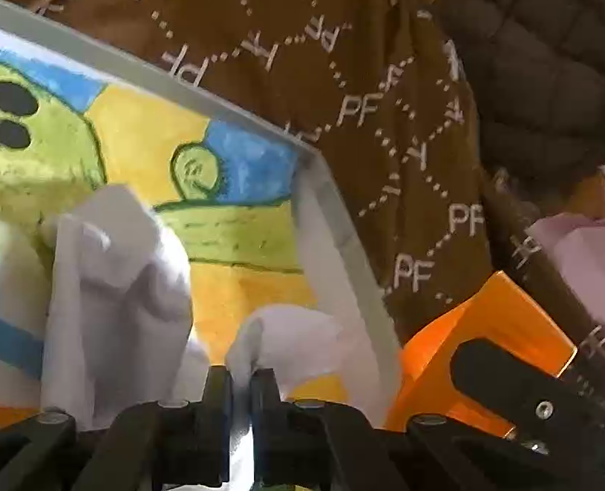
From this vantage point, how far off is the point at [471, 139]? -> Around 58.9 centimetres.
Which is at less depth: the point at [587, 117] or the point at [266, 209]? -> The point at [266, 209].
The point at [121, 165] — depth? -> Around 27.0 centimetres.
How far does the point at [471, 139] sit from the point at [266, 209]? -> Around 34.1 centimetres.
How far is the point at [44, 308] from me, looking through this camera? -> Around 14.4 centimetres.
